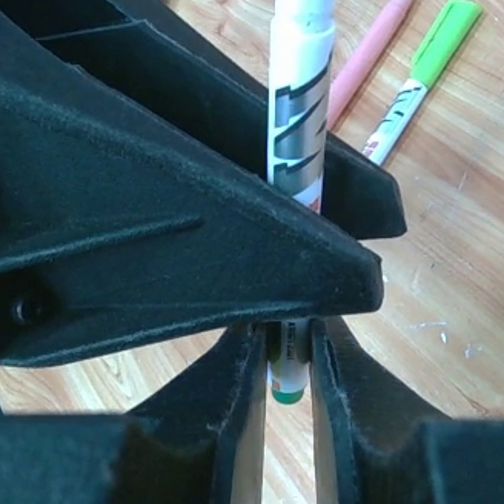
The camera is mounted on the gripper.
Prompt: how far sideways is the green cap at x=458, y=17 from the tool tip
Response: 7.6 cm right

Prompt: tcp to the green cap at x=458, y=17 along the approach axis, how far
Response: about 15.4 cm

